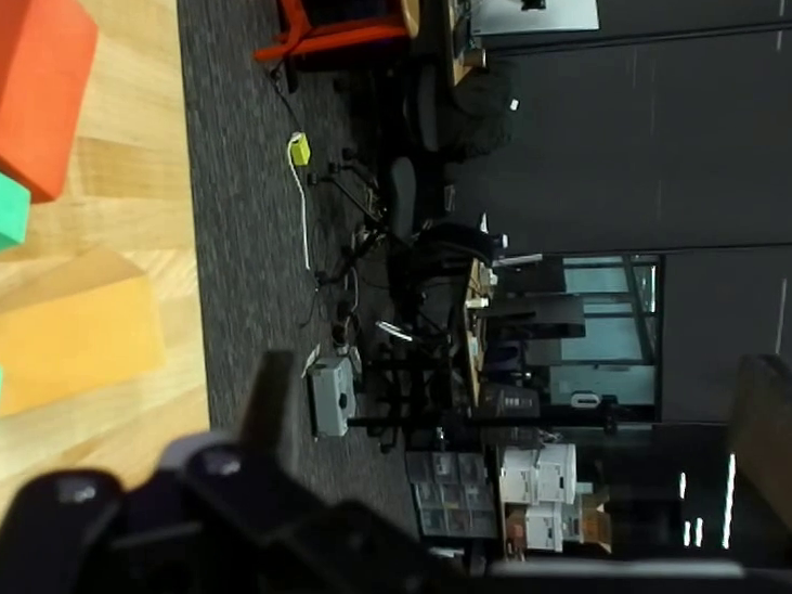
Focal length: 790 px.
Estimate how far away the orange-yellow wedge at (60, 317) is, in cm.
30.3
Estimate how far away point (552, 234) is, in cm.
503.7
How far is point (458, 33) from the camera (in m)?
3.710
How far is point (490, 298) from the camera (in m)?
5.338
